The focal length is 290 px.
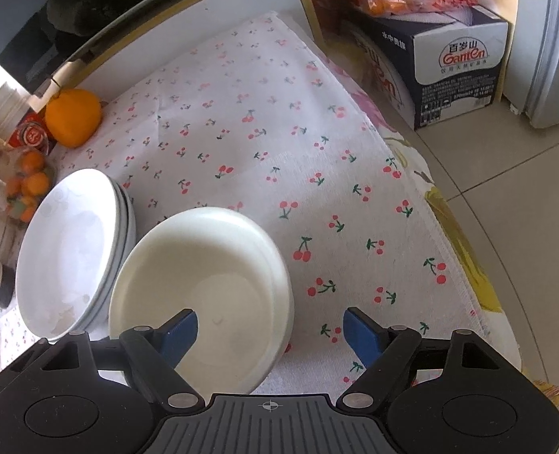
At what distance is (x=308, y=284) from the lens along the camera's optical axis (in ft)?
0.624

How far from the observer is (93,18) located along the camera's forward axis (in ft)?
0.920

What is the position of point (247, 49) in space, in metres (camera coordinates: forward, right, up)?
(0.345, -0.040, 0.236)

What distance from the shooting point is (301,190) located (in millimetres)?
221

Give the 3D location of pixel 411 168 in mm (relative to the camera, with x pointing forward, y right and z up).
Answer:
(202, 97, 44)

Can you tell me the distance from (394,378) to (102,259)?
253 millimetres

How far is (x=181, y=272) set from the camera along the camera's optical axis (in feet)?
0.550

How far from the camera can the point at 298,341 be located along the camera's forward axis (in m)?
0.176

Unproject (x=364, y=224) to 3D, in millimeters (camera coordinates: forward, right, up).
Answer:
(194, 56, 2)

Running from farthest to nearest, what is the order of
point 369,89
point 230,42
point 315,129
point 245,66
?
point 369,89 > point 230,42 > point 245,66 > point 315,129

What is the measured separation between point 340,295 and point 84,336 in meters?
0.145

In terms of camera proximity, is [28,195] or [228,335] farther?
[28,195]

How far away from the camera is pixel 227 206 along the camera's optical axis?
238 mm

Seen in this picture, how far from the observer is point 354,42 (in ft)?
1.940

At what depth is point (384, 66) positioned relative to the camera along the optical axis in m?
0.534

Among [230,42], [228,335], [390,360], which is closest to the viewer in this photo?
[390,360]

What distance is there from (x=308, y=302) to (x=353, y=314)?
68 mm

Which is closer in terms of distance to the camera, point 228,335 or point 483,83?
point 228,335

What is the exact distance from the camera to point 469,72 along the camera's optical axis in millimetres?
449

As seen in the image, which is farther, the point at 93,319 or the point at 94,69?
the point at 94,69

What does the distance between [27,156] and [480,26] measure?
2.605 feet

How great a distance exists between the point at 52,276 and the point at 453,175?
0.659m

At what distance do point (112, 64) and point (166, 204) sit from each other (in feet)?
1.078
